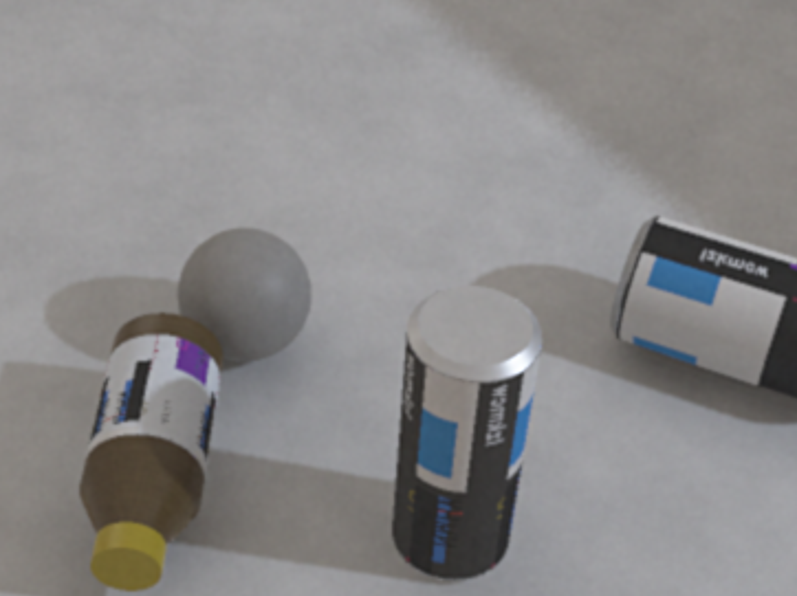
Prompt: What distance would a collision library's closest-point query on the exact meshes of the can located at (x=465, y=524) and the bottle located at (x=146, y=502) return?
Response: approximately 8.4 cm

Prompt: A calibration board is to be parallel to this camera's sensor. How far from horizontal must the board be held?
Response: approximately 47°

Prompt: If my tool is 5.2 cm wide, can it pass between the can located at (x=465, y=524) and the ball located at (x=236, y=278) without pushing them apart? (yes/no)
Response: yes

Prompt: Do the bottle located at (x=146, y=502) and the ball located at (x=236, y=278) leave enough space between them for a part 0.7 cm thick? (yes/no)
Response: no

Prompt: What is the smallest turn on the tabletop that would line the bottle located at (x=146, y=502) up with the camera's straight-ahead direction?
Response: approximately 2°

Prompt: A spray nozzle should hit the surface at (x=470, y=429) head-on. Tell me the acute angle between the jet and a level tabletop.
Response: approximately 0°

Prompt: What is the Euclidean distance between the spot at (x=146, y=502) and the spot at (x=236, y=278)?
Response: approximately 12.7 cm

